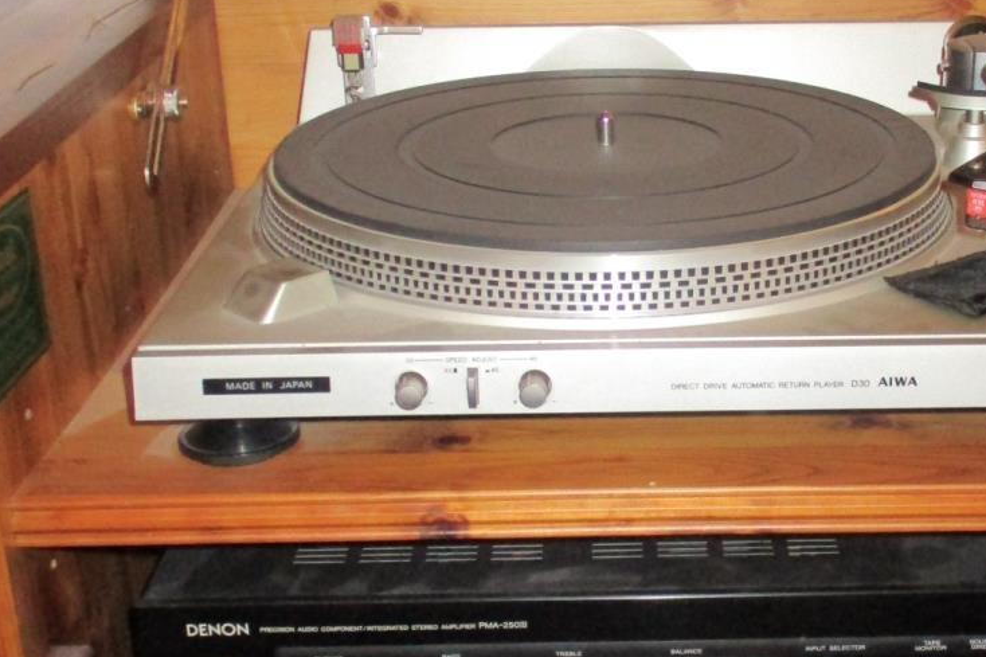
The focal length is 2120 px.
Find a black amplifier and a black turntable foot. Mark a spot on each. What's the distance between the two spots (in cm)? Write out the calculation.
Black amplifier: pixel (699, 648), depth: about 84.9 cm
Black turntable foot: pixel (237, 441), depth: about 83.4 cm
Gap in the image plane: about 20.0 cm
Depth gap = 84.9 - 83.4 = 1.5 cm
Distance = sqrt(gap in the image plane^2 + depth gap^2) = sqrt(20.0^2 + 1.5^2) = 20.1 cm
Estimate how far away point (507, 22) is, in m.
1.109
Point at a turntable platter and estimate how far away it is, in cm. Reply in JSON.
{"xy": [606, 192], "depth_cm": 88.4}
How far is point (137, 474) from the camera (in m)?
0.817
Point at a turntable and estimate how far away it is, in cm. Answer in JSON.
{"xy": [695, 237], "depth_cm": 82.7}
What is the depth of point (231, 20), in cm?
109.9
